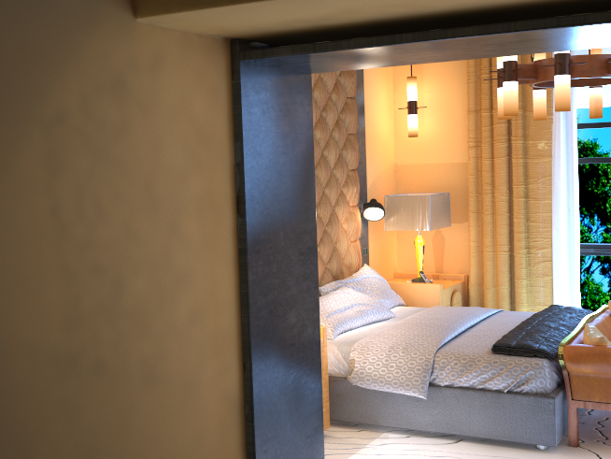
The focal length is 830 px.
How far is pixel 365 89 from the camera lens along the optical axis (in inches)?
281

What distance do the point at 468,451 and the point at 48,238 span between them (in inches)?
120

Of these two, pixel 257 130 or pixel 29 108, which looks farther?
pixel 257 130

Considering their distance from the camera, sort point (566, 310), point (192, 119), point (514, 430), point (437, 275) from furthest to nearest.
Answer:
point (437, 275)
point (566, 310)
point (514, 430)
point (192, 119)

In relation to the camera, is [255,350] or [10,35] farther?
[255,350]

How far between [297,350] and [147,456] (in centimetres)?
99

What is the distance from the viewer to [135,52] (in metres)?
2.90

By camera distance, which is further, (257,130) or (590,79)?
(590,79)

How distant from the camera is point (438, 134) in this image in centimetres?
743

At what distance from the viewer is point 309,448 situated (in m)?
3.86

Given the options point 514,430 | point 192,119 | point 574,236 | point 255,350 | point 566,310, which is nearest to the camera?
point 192,119

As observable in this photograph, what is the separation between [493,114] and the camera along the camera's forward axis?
6936 millimetres

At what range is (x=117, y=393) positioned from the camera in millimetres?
2833

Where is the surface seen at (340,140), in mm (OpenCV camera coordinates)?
(279, -703, 6555)

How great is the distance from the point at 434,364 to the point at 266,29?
2583 mm

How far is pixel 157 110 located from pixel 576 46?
1603mm

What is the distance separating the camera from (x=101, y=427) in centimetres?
277

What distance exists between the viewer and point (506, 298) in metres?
7.00

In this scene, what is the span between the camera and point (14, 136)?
8.09 feet

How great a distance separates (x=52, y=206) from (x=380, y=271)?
5.06 m

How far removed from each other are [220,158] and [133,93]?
529mm

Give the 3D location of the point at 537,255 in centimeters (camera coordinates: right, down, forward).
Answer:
(197, 22, 691)

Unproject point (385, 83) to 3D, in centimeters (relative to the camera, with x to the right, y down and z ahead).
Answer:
(73, -132, 749)
